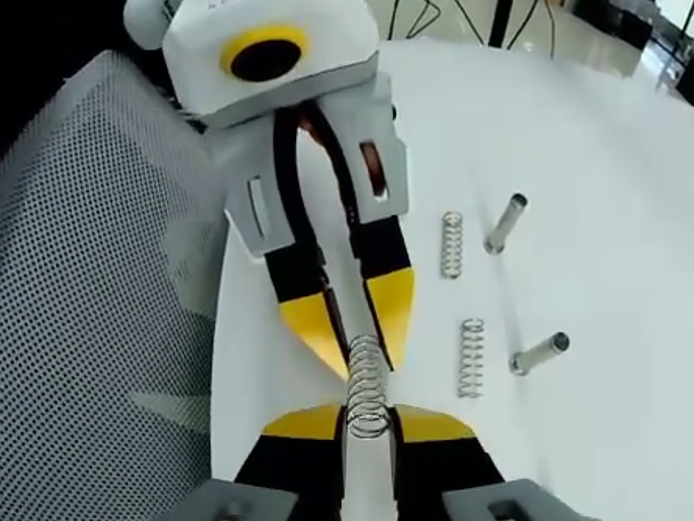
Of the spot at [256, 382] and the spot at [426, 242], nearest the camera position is the spot at [256, 382].
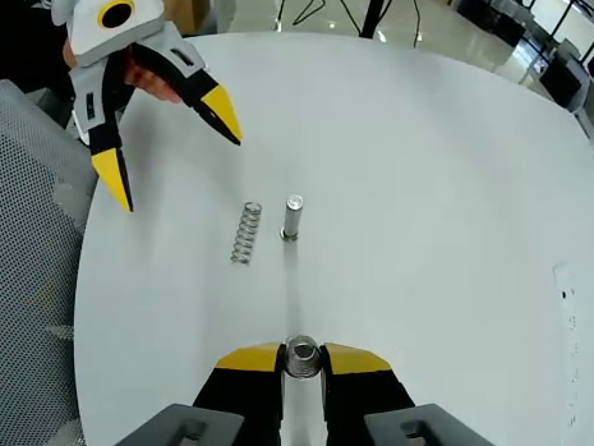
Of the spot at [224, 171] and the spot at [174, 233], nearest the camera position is the spot at [174, 233].
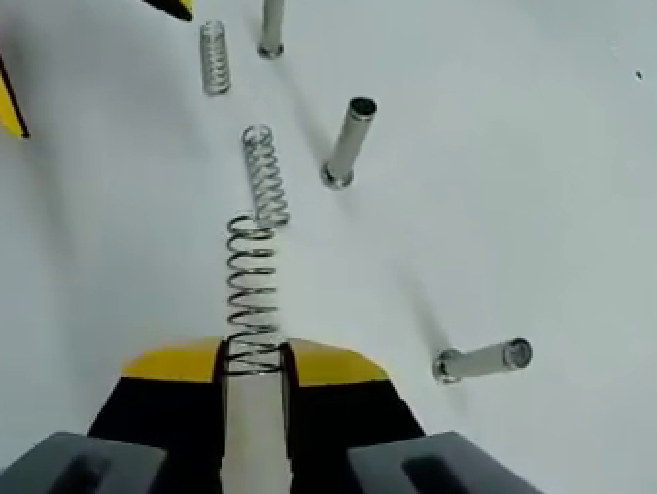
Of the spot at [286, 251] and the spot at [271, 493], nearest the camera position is the spot at [271, 493].
